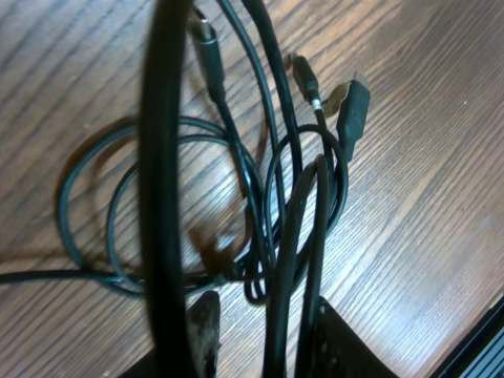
| end effector tip to the plug at pixel x=355, y=104 distance | 125 mm |
